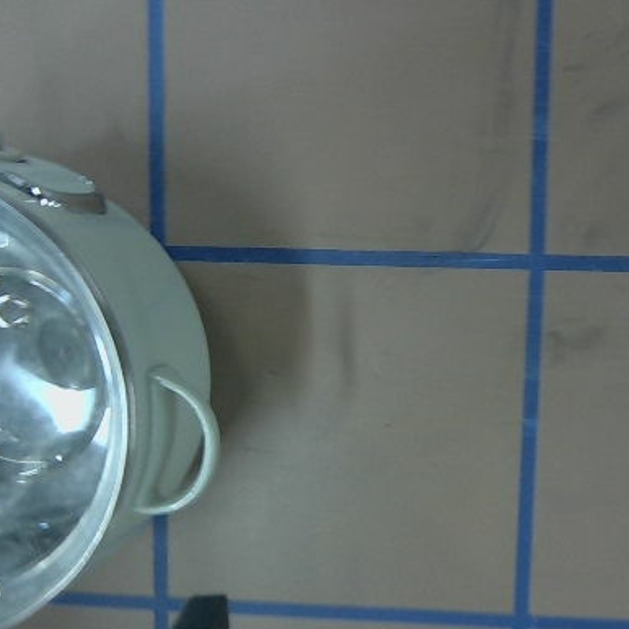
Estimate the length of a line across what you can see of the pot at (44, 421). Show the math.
Physical size ≈ 22.8 cm
Opposite edges: (45, 162), (45, 602)
Size in pixels = 602 - 162 = 440 px
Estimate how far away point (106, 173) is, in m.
0.485
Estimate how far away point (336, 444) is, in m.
0.496
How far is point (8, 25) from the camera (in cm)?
47.7
